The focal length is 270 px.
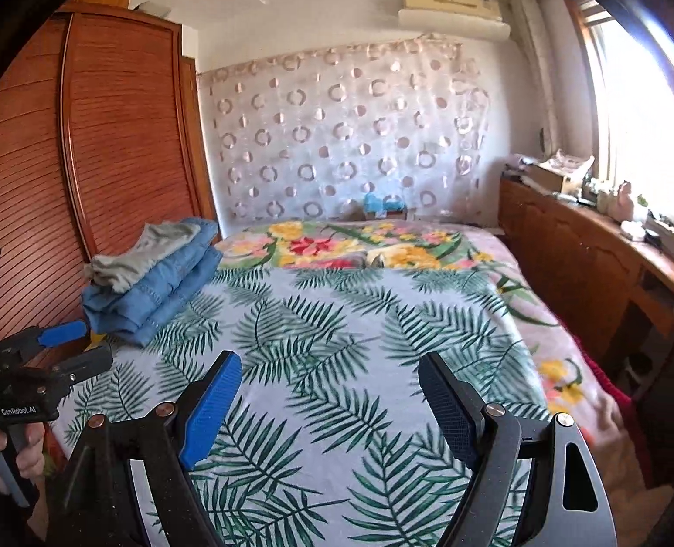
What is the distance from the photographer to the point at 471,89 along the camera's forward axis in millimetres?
1697

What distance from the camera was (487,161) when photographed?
1.932 metres

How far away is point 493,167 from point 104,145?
97.39 inches

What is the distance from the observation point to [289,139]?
217.1cm

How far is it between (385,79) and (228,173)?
1576 millimetres

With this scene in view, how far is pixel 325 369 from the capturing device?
1.363 feet

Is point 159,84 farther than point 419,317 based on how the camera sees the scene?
Yes

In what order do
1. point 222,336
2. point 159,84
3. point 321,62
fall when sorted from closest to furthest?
point 222,336, point 159,84, point 321,62

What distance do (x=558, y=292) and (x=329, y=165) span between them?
1894mm

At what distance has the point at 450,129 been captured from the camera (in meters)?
1.891

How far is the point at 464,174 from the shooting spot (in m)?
2.028

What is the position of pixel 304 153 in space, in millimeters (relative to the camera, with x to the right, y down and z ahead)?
(-259, -989, 2214)

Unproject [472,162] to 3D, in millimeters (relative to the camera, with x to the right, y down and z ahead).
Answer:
(1061, -885, 1967)

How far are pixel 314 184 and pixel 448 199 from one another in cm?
110.5

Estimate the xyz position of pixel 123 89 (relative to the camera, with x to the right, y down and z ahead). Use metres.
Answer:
(-0.928, -0.849, 0.799)

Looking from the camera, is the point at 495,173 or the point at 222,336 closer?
the point at 222,336

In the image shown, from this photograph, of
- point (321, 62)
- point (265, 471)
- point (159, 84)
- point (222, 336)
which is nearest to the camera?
point (265, 471)

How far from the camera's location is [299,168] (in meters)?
2.281

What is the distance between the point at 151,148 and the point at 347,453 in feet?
4.827

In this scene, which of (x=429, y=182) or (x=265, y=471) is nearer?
(x=265, y=471)

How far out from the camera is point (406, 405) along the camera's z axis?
13.41 inches

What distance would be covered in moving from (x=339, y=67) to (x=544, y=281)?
2.098 metres

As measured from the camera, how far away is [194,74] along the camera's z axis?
71.06 inches
